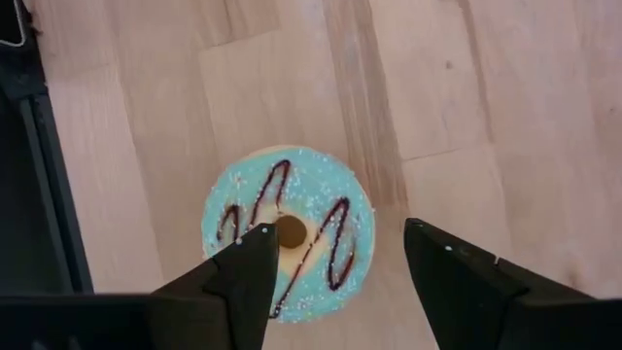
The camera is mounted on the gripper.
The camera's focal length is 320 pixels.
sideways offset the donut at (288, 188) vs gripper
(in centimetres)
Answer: Left 2.2 centimeters
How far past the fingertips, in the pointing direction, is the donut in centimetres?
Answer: 3.4 centimeters
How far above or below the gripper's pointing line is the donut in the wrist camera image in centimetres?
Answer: Up 0.2 centimeters
